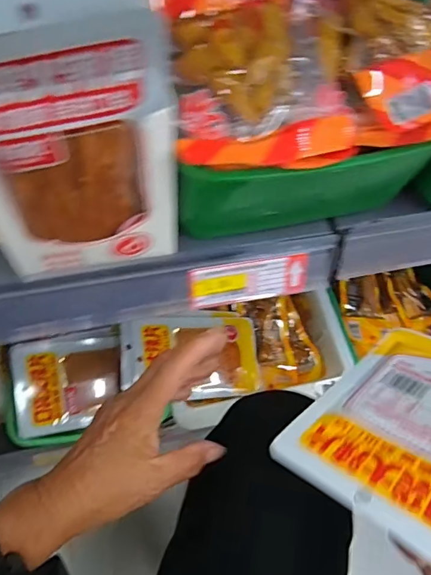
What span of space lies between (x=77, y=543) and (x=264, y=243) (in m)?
0.601

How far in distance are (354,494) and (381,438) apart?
1.74 inches

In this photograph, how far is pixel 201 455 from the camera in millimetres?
315

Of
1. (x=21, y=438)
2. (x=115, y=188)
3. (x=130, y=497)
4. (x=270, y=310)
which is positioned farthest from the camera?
(x=270, y=310)

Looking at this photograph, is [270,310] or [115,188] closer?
[115,188]

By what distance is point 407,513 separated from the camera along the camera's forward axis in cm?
22.7

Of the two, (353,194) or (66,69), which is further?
(353,194)

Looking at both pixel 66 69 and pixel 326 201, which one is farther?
pixel 326 201

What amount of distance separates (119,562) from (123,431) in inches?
20.17

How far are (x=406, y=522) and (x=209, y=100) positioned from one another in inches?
9.59

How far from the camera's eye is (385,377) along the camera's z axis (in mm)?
316

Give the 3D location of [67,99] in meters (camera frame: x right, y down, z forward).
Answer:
(-0.071, -0.089, 0.214)

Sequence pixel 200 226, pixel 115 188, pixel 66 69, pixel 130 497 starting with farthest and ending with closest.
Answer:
1. pixel 200 226
2. pixel 130 497
3. pixel 115 188
4. pixel 66 69

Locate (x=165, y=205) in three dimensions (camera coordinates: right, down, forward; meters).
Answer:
(-0.032, -0.051, 0.286)

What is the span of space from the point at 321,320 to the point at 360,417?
1.240 ft

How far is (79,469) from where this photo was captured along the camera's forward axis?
289mm

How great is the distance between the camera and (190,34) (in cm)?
27.1

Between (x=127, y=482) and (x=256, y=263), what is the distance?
0.606 ft

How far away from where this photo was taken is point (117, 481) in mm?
285

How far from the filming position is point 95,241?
29.5 cm

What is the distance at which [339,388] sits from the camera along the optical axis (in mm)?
304

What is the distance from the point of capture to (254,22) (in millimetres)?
280

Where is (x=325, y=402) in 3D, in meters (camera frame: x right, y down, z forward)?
(0.070, 0.074, 0.292)
